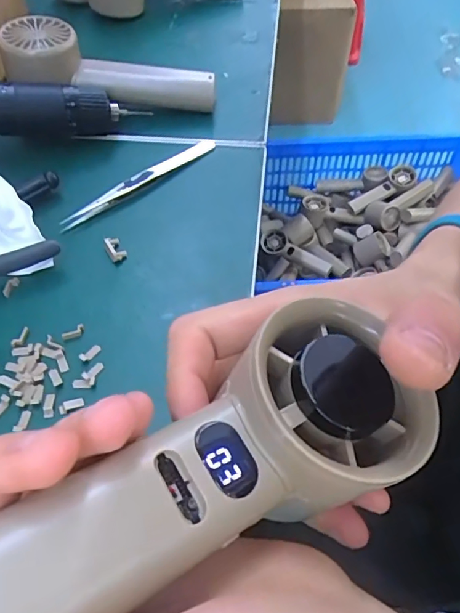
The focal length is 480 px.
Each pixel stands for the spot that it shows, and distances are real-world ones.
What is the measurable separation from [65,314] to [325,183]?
0.909 m

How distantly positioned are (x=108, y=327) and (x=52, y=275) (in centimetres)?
5.5

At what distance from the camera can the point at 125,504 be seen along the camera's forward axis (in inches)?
4.55

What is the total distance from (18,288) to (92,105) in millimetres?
148

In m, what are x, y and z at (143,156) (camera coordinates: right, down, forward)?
(-0.067, -0.117, 0.367)

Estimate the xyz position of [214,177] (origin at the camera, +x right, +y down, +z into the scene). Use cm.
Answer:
(-1.1, -9.4, 34.5)

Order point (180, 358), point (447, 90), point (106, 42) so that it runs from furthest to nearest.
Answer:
point (447, 90), point (106, 42), point (180, 358)

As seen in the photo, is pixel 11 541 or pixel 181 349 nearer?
pixel 11 541

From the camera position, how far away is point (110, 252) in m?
0.291

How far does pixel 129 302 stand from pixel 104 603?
18.3 centimetres

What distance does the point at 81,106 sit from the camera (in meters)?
0.334

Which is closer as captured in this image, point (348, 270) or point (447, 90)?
point (348, 270)

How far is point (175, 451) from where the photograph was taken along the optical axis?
125mm

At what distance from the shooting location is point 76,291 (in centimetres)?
28.1

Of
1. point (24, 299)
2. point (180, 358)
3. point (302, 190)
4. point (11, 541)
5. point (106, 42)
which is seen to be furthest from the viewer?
point (302, 190)

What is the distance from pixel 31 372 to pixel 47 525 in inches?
6.02

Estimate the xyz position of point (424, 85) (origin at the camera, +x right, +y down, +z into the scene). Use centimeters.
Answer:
(67.3, -76.6, 166.6)

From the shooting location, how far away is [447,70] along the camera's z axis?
166.0 centimetres

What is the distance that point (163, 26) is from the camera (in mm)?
467

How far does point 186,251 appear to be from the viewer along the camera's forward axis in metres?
0.303

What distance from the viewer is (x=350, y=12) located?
4.075 feet

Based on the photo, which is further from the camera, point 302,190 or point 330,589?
point 302,190

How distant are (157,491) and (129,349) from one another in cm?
14.4
